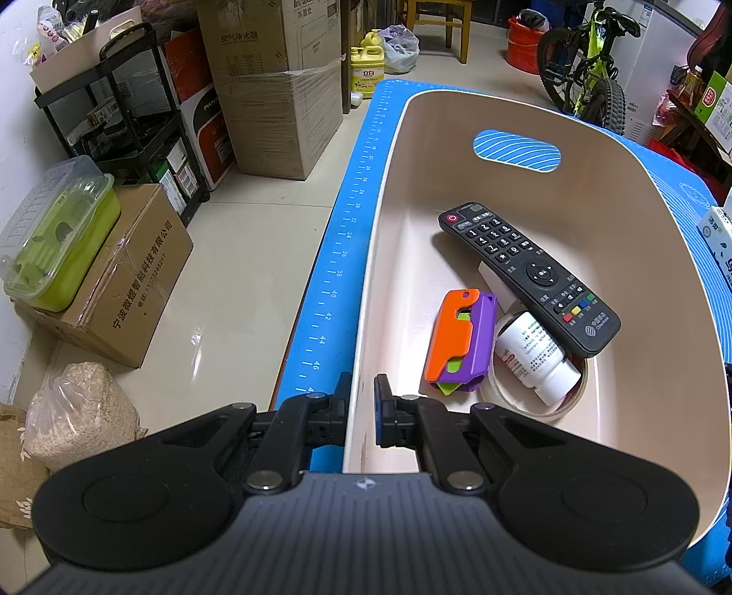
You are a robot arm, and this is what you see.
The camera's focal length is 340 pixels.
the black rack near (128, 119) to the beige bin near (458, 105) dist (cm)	77.0
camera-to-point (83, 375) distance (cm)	52.0
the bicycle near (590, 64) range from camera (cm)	67.0
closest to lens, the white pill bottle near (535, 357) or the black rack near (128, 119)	white pill bottle
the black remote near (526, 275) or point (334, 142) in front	black remote near (526, 275)
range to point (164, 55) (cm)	55.5
